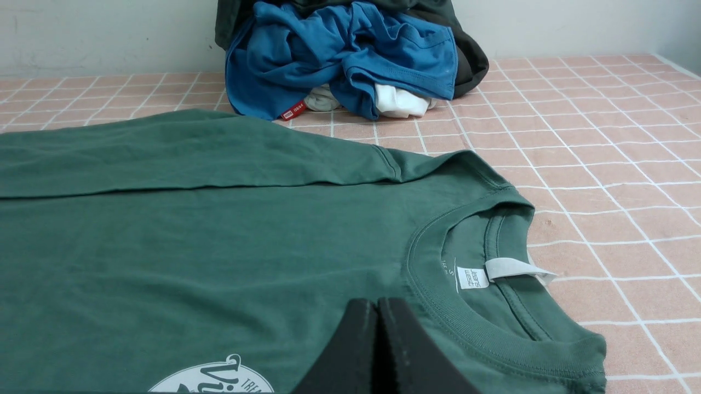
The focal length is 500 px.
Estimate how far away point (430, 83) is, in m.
0.57
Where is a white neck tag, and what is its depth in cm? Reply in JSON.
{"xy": [473, 278], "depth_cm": 34.7}
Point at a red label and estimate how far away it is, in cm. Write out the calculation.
Position in the image: (294, 111)
Edges: (282, 119), (305, 103)
Size in the image = √((305 - 282)² + (119 - 103)²) = 28 px
True size ≈ 3.3 cm
Depth = focal length · true size / size in the image = 500 · 3.3 / 28 = 58.9 cm
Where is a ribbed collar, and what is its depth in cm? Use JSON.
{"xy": [415, 268], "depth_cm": 35.0}
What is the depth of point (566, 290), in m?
0.34
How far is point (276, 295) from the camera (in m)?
0.34
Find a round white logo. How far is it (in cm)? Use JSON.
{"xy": [211, 377], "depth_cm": 28.7}
